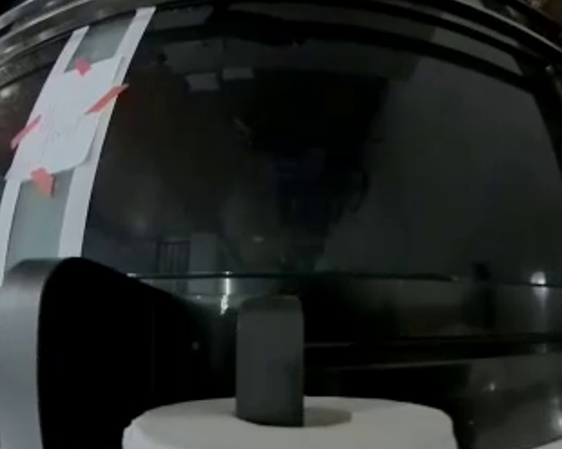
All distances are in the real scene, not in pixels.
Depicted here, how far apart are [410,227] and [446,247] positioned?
0.189 ft

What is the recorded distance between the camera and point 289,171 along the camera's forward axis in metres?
0.41

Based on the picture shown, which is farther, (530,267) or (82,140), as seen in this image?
(82,140)

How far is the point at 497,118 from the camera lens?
1.408ft

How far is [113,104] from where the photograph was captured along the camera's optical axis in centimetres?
51.9

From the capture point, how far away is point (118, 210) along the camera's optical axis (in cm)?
42.2

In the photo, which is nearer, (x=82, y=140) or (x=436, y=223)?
(x=436, y=223)

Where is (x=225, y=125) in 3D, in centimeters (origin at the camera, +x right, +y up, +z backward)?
(-8.9, 16.4, -46.2)

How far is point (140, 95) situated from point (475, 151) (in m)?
0.60

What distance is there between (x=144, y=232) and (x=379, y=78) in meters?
0.47

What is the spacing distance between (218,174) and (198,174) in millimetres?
33

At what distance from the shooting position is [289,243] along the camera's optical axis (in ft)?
1.22

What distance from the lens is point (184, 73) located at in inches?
20.74

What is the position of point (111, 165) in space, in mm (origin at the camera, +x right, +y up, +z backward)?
(-292, 116, -460)

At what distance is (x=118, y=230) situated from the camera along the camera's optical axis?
40.8cm

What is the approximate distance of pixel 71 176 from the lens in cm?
45.9

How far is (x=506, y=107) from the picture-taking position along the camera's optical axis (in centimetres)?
44.1

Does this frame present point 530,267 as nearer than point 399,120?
Yes

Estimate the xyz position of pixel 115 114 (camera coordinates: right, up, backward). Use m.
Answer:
(-0.314, 0.226, -0.505)

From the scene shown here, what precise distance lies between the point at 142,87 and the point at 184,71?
0.283 ft

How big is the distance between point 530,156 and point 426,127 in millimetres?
202
